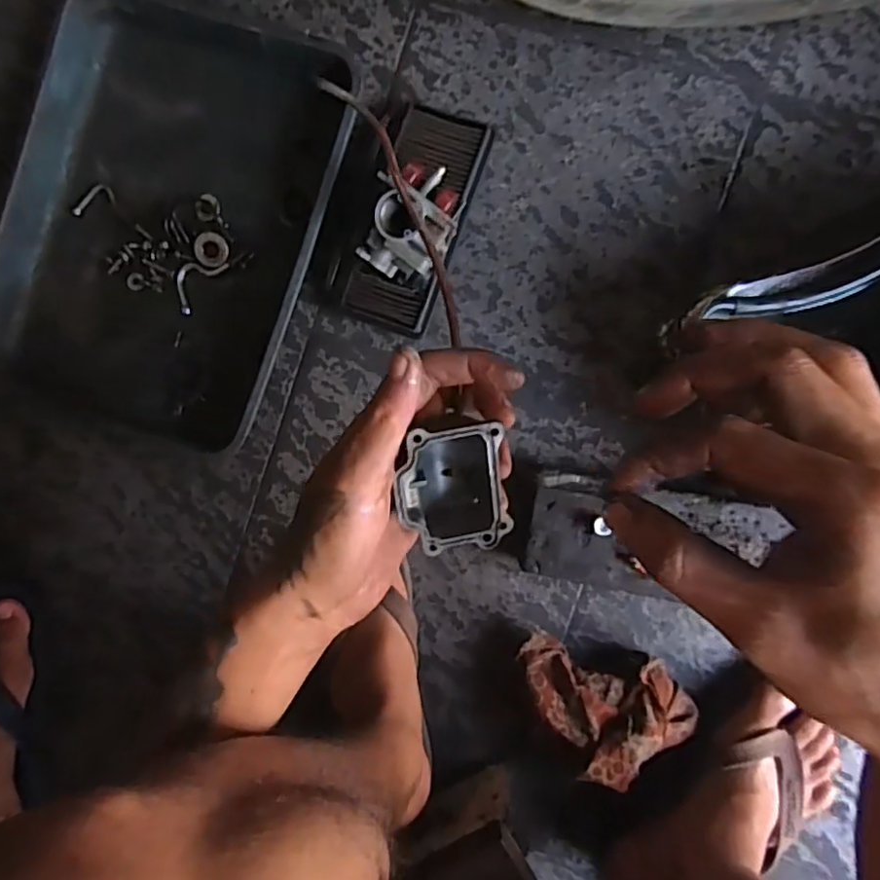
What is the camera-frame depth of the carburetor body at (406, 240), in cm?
48.3
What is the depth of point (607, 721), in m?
0.477
